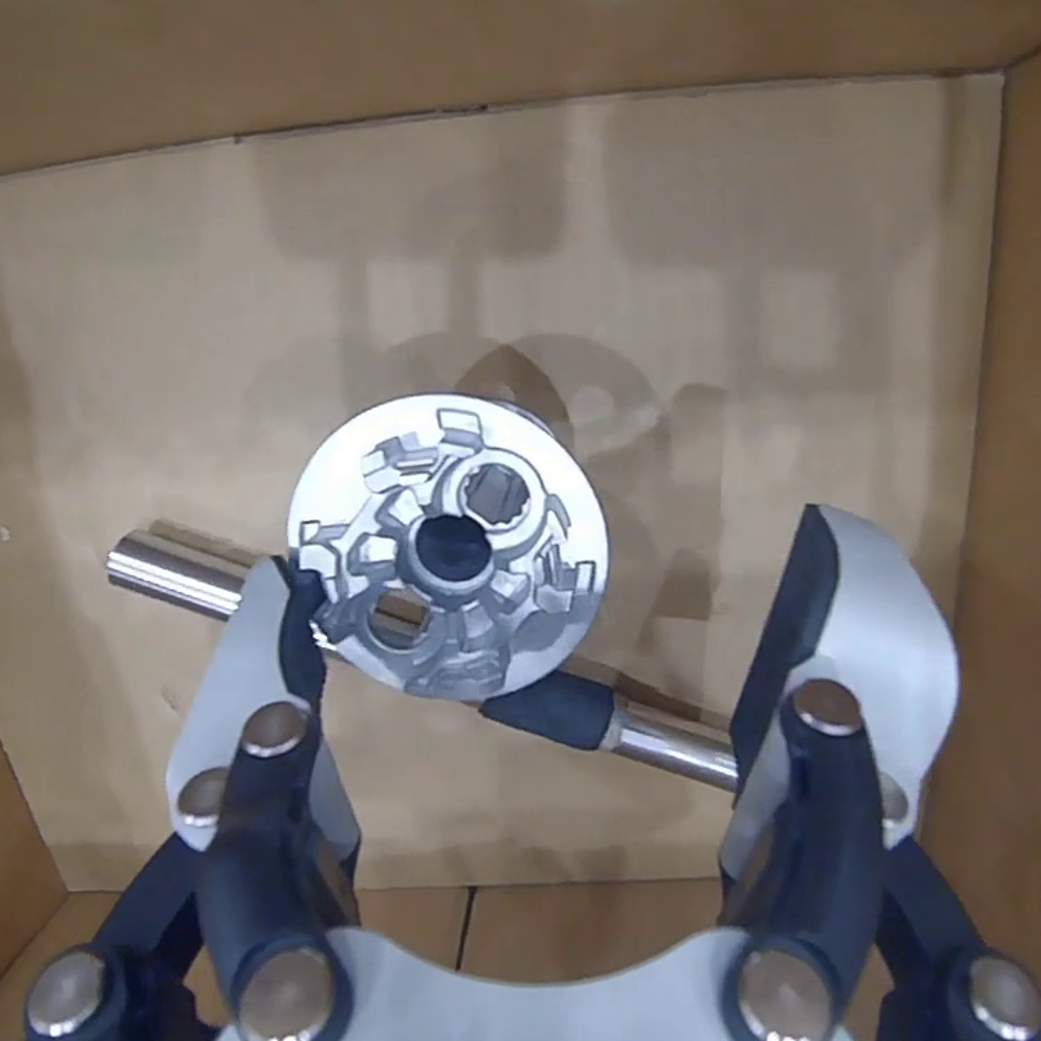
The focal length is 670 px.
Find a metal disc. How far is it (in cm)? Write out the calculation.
Location: (448, 557)
Opposite edges: (395, 400), (509, 691)
Apparent size = √((509 − 395)² + (691 − 400)²) = 313 px
True size ≈ 6.0 cm
Depth = focal length × true size ÷ apparent size = 670 × 6.0 ÷ 313 = 12.8 cm
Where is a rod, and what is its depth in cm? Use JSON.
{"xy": [659, 742], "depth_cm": 18.3}
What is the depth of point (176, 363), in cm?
16.2
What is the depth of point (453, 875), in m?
0.215
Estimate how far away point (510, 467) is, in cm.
11.6
